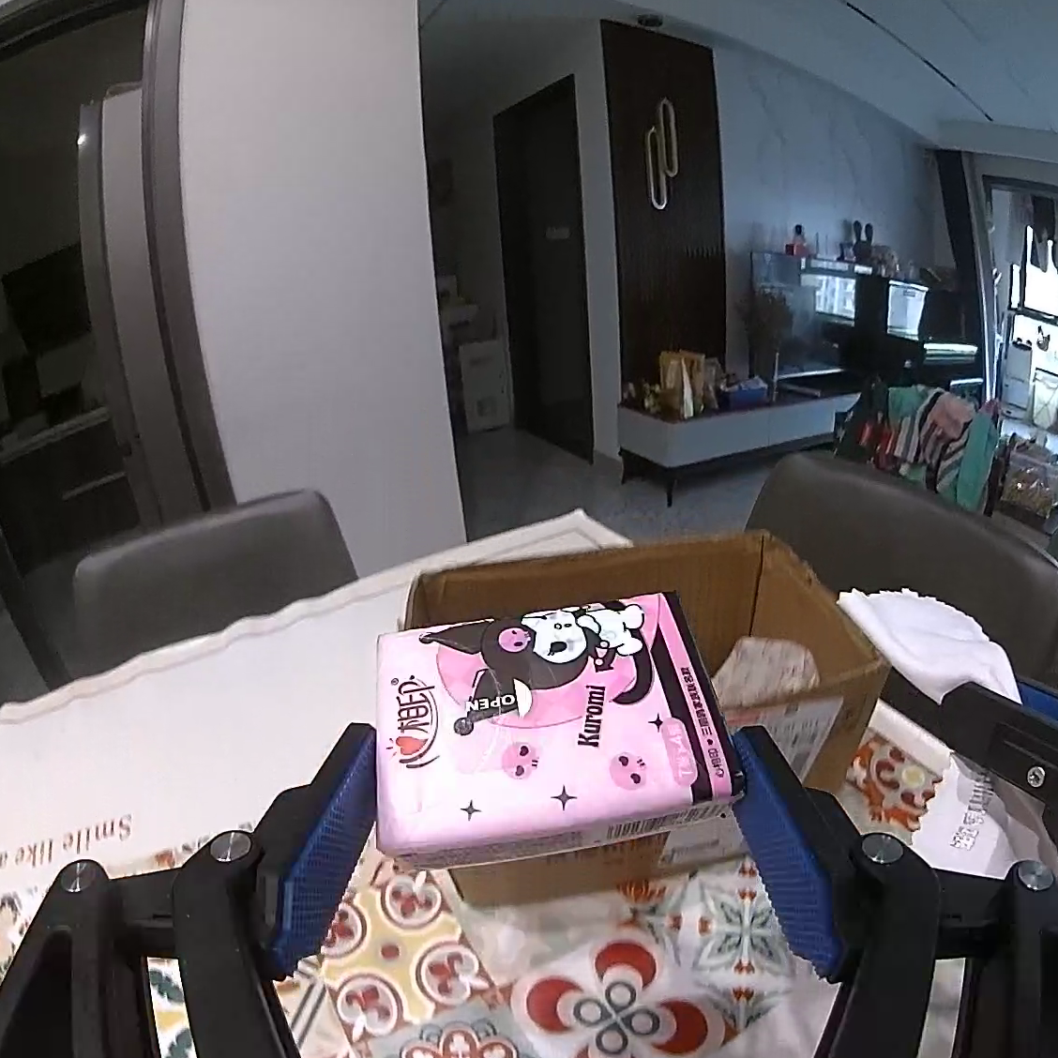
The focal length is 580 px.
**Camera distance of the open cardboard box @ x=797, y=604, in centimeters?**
33.4 centimeters.

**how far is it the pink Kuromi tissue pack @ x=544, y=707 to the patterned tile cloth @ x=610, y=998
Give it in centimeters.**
24.3 centimeters.

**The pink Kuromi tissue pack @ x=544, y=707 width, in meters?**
0.070 meters.

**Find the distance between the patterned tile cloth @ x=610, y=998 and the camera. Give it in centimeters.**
25.2 centimeters.

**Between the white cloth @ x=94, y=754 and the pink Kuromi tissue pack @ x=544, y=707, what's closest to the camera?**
The pink Kuromi tissue pack.

